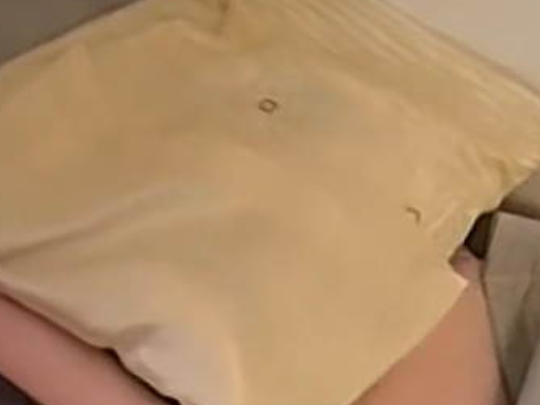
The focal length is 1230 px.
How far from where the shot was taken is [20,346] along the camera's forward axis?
0.624 meters

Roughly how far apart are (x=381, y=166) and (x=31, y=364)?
20.2cm

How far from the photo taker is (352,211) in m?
0.575

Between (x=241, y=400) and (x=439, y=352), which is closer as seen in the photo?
(x=241, y=400)

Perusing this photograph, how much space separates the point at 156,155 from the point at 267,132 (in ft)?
0.186

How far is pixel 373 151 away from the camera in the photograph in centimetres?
60.1

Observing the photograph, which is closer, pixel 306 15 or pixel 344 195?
pixel 344 195

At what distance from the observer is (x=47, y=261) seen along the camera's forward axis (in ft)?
1.926

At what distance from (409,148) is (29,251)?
19.4cm

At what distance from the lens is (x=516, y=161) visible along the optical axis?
639mm

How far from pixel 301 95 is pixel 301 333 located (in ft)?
0.474

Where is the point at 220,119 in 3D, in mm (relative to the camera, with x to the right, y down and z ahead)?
(-25, -42, 626)

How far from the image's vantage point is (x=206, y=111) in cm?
63.2

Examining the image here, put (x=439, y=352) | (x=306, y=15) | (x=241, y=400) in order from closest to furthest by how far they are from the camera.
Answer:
(x=241, y=400), (x=439, y=352), (x=306, y=15)

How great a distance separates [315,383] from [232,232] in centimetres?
8.0

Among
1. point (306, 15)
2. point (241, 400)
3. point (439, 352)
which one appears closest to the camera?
point (241, 400)

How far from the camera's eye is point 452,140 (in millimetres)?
631

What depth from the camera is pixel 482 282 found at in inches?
25.24

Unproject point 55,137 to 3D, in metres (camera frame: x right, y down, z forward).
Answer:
(-0.107, -0.032, 0.609)

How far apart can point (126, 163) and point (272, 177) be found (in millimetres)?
73

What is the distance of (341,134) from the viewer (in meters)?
0.609

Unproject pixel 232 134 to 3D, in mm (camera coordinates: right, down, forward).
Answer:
(-19, -34, 616)

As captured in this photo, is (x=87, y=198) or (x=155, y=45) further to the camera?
(x=155, y=45)
